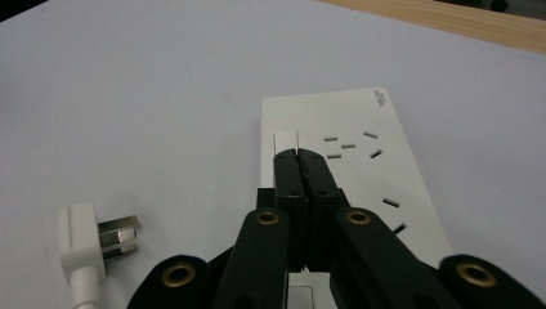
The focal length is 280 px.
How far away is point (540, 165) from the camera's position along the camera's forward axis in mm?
167

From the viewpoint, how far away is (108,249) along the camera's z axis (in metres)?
0.154

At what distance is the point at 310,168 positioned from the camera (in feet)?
0.292

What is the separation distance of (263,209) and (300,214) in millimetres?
10

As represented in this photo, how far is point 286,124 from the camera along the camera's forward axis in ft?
0.579

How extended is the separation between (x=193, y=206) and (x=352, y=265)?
133mm

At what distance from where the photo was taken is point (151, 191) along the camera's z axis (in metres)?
0.187

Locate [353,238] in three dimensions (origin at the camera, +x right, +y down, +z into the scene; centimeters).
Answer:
(1.8, 1.9, 6.3)

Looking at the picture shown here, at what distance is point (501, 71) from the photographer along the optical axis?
0.218 m

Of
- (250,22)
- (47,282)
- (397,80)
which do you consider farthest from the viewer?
(250,22)

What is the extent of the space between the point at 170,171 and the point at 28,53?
278mm

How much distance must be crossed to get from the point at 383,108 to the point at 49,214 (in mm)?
228

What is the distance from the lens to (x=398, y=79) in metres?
0.225

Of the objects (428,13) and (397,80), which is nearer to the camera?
(397,80)

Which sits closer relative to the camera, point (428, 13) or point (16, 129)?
point (16, 129)

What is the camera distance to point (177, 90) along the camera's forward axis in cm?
24.8

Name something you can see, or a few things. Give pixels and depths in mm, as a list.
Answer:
- white power strip [361, 168]: 151 mm

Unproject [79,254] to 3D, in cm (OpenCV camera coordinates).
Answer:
(-9.1, 4.7, 13.1)
